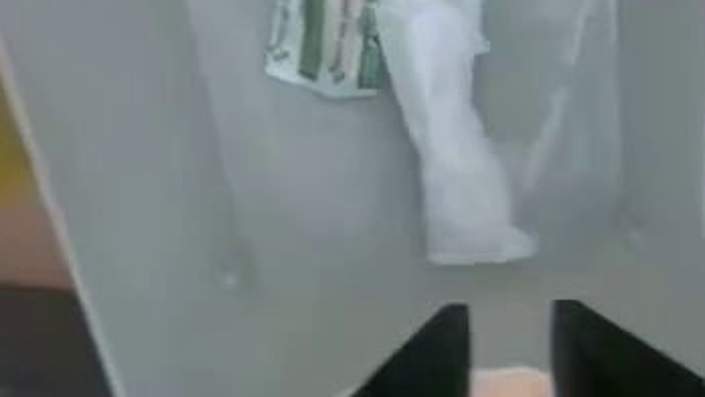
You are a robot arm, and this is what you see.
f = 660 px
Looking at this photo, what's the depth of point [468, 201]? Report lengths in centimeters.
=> 20.8 cm
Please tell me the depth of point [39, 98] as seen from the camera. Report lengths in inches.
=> 5.4 in
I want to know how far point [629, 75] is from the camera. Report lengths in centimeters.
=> 17.4 cm
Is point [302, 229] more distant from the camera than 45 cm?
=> no
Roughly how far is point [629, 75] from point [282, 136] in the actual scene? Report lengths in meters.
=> 0.104 m
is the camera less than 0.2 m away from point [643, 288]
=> yes
